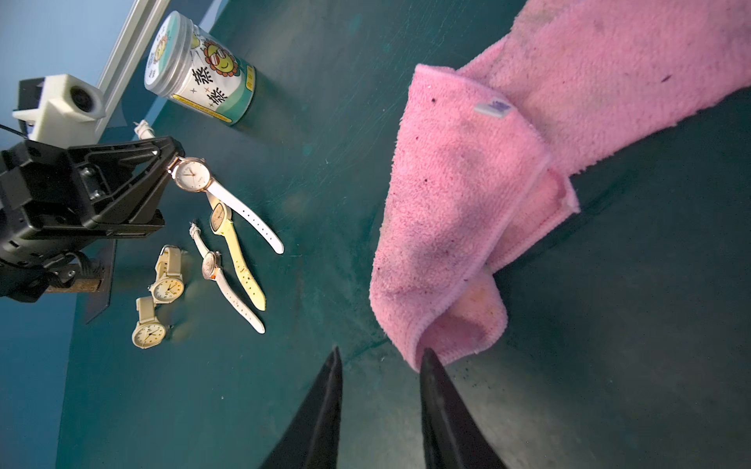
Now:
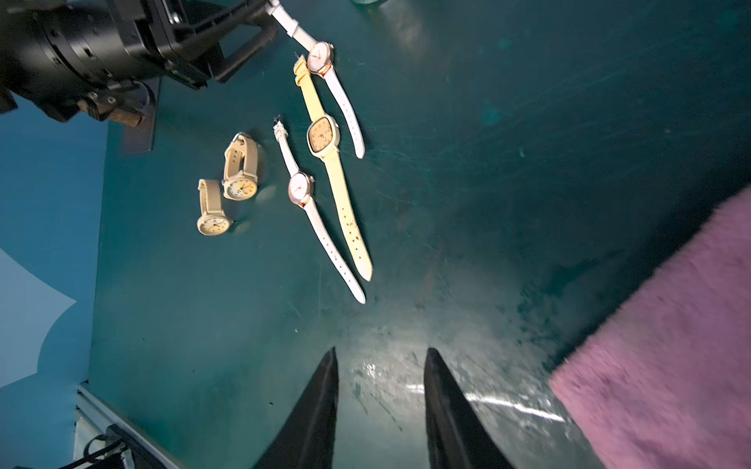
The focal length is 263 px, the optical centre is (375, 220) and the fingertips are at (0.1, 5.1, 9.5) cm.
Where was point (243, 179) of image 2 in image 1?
[168, 280]
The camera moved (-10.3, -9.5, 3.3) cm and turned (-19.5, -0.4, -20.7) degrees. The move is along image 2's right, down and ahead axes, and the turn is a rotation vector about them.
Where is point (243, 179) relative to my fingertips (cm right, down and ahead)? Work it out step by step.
Same point in image 1: (168, 280)
Lens distortion: small
Without the rotation = (168, 280) rotated by (19.5, 0.4, 20.7) degrees = (173, 113)
Shift in x = 173 − 243 = -70 px
Pixels from centre = 173 − 375 = -202 px
Depth = (focal length × move right − pixels from centre × move ahead) ÷ shift = (263 × (-10.3) − (-202) × 3.3) ÷ (-70) = (-2708.9 − (-666.6)) ÷ (-70) = -2042.3 ÷ (-70) = 29.2 cm
Right of the camera ≈ -14.7 cm
Down from the camera ≈ -4.1 cm
From the fingertips = (right, down, depth) − fingertips = (-14.7, -4.1, 29.2) − (0.1, 5.1, 9.5) = (-14.8, -9.2, 19.7) cm
Would the fingertips close on that exact spot? no
